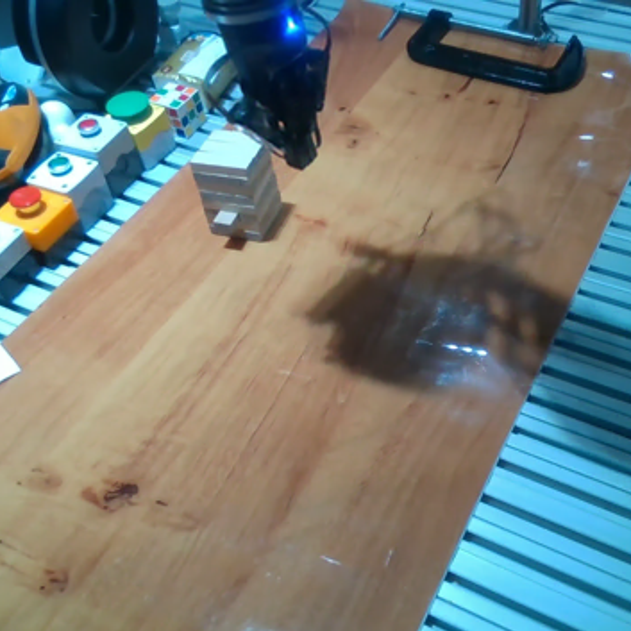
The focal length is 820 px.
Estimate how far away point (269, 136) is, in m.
0.79
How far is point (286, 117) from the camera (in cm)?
79.2
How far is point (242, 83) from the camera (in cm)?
76.0
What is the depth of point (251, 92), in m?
0.76
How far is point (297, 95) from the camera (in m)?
0.80
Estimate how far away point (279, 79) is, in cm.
77.5
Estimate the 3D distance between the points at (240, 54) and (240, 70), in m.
0.02
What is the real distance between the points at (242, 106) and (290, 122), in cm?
5.7
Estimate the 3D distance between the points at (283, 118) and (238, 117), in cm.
5.0
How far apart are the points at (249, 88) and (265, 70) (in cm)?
2.9
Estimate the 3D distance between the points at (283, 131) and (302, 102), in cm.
3.4
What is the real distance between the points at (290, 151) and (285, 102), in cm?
5.8
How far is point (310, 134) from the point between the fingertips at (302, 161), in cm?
3.3
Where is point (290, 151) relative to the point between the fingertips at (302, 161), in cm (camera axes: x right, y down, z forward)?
-0.9, -0.5, -3.2
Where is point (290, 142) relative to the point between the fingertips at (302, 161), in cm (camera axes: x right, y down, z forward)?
-0.8, -1.3, -3.7
